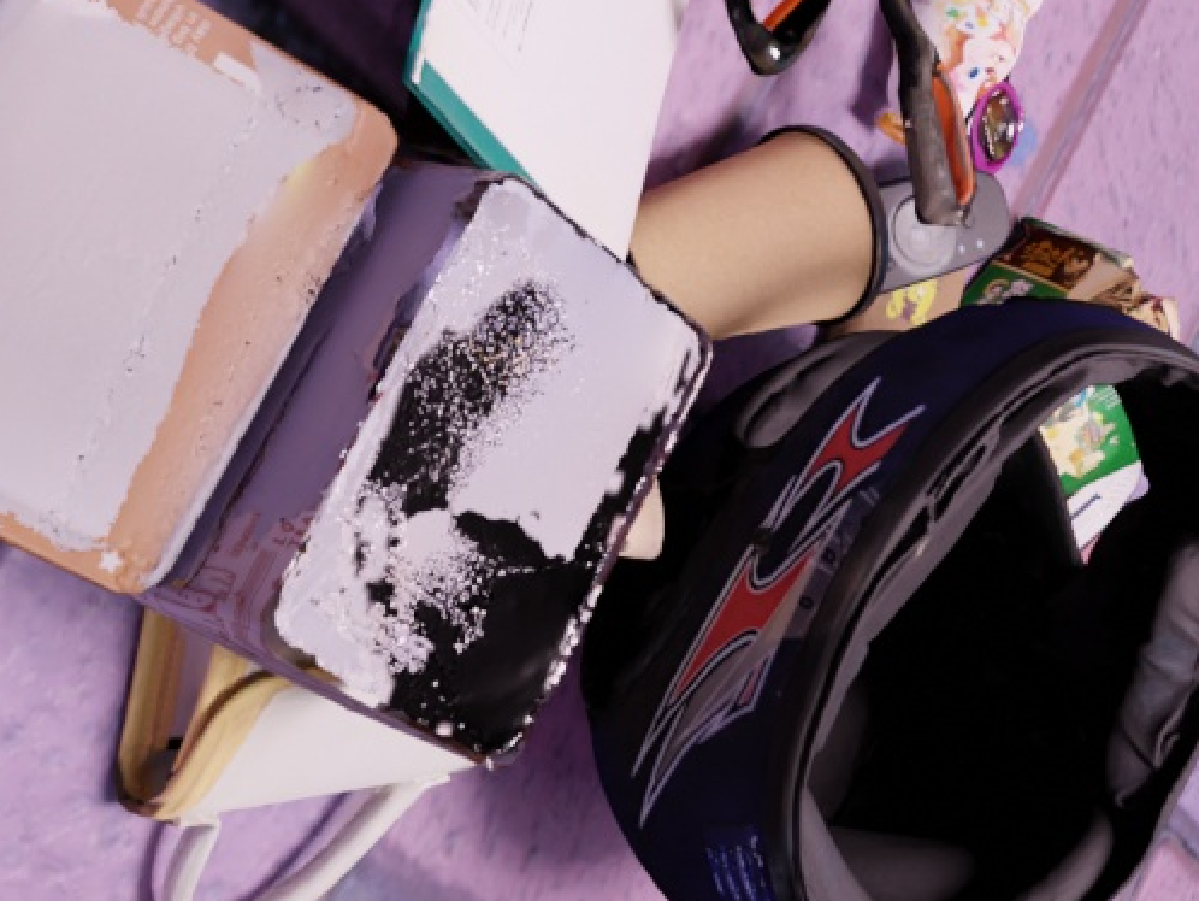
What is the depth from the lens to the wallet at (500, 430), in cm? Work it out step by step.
Edges: (379, 442), (661, 546)
Real size parallel to the image plane ≈ 11.7 cm
Size in pixels = √((661 − 379)² + (546 − 442)²) = 301 px
Focal length ≈ 2210 px
Depth = focal length × real size ÷ size in pixels = 2210 × 11.7 ÷ 301 = 85.9 cm
